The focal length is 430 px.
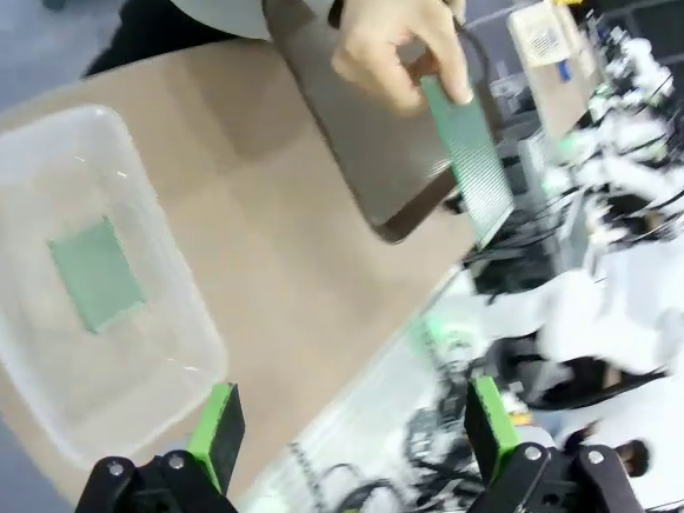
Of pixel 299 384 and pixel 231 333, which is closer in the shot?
pixel 231 333

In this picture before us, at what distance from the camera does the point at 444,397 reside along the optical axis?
1.120 metres

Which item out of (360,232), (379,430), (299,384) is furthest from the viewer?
(379,430)

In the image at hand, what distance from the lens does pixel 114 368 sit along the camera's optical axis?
1.434 ft

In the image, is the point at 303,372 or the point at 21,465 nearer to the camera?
the point at 303,372

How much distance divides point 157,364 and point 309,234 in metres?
0.307

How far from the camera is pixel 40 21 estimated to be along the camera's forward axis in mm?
1043

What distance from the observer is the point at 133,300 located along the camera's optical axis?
461 millimetres

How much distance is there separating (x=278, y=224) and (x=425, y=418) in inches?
28.10

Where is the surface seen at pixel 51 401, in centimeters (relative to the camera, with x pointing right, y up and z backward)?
(-32.6, -16.1, -37.6)

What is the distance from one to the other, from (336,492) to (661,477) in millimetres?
2252

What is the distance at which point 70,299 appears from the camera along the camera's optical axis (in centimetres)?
41.0

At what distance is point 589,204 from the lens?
2.404 metres

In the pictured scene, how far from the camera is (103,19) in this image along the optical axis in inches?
48.01

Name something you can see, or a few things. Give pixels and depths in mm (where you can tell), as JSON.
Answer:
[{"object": "held PCB", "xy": [471, 160]}, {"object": "box", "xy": [47, 171], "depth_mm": 397}]

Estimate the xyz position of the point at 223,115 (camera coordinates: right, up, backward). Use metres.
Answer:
(-0.172, 0.202, -0.572)

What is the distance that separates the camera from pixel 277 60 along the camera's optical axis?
649 millimetres

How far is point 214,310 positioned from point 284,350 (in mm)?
130
